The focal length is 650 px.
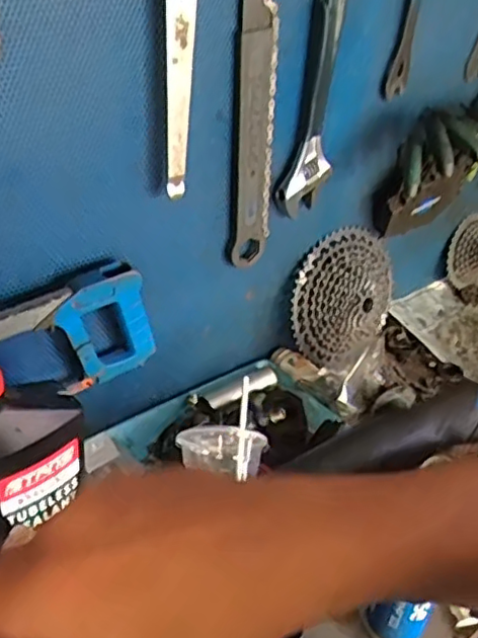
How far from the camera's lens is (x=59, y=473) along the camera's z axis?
587mm

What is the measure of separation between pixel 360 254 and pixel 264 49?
346 mm

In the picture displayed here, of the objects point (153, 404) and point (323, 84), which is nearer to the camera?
point (323, 84)

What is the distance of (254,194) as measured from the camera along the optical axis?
0.71 meters

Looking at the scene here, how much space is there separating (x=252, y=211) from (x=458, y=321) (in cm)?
47.3

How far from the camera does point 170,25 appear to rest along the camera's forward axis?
540mm

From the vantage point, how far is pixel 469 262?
1.10 m

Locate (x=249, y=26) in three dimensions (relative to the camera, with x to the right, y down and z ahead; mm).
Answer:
(9, -264, 601)

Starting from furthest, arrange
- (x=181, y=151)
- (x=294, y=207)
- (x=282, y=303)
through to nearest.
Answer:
(x=282, y=303) > (x=294, y=207) > (x=181, y=151)

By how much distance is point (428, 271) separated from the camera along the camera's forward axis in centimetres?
106.3

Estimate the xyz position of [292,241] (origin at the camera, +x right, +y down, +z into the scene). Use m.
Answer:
(0.065, -0.094, 0.802)

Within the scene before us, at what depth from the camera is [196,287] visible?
766mm

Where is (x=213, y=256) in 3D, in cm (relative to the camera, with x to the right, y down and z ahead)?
(-3.0, -7.1, 74.4)

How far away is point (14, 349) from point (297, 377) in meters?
0.39

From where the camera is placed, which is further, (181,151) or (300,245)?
(300,245)

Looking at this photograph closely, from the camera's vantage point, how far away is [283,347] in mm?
916

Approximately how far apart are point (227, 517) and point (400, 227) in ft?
2.46

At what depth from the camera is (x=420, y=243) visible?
0.99m

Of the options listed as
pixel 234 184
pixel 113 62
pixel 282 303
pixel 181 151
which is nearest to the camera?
pixel 113 62

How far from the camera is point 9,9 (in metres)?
0.48

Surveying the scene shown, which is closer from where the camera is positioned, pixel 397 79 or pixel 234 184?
pixel 234 184

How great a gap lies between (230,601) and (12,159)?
44.3 centimetres

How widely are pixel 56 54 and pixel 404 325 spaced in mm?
655
